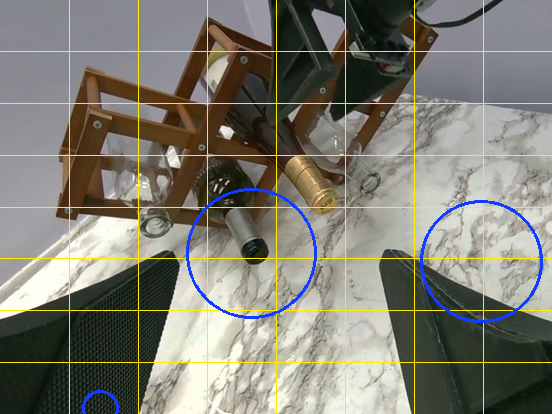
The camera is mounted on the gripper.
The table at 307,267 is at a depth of 457 mm.
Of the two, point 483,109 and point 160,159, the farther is point 483,109.
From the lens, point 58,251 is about 612 mm away.
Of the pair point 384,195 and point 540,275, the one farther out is point 384,195.
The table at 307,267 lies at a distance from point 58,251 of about 417 mm.
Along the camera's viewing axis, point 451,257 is 413 mm out.
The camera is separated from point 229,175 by 454 mm.
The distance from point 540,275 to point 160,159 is 435 mm.
